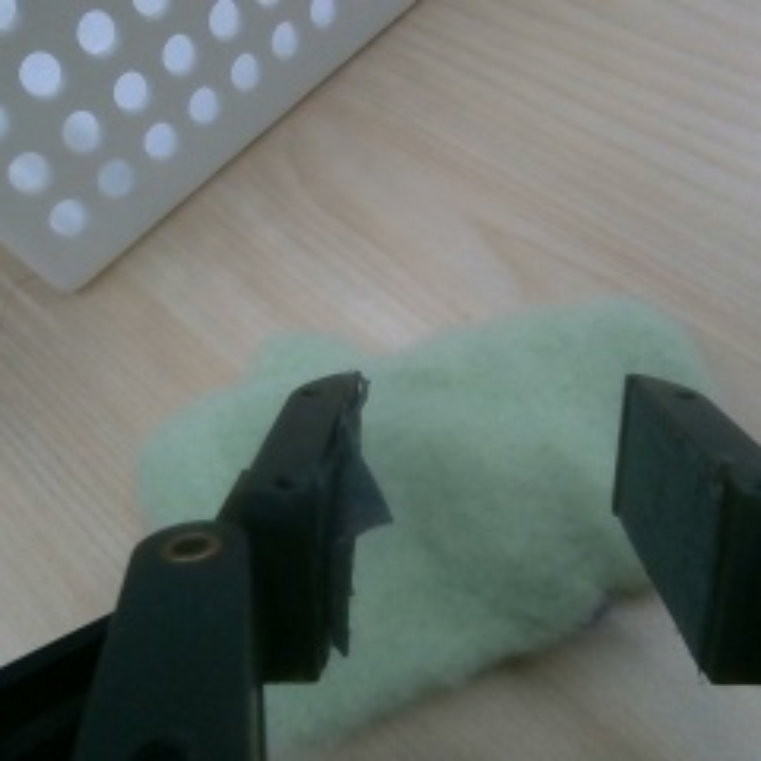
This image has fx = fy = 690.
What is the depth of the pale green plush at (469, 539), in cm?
14.8
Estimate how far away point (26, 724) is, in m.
0.06
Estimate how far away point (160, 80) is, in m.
0.16
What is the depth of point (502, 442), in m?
0.14
